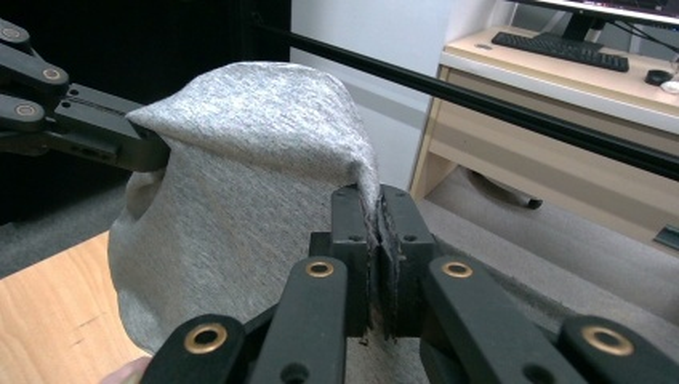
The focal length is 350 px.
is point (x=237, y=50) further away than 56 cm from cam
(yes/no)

yes

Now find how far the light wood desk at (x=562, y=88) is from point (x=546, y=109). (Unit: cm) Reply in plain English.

Straight-line distance, point (x=546, y=109) to the light wood desk at (x=562, y=88): 8.0 cm.

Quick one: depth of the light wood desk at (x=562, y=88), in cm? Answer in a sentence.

From the lens, the light wood desk at (x=562, y=88) is about 100.5 cm away.

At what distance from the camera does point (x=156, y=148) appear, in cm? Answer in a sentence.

Point (x=156, y=148) sits 14.8 cm from the camera.

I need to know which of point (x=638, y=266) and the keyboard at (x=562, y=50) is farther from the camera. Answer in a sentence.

Seen from the camera, of point (x=638, y=266) and the keyboard at (x=562, y=50) the further one is point (x=638, y=266).

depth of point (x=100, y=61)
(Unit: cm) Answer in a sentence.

From where the picture was taken, point (x=100, y=61) is about 113.4 cm away.

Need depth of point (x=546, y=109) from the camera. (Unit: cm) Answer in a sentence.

The picture puts point (x=546, y=109) at a depth of 106.9 cm.

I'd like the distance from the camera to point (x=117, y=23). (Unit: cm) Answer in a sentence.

Along the camera's viewing axis, point (x=117, y=23) is 112.0 cm out.

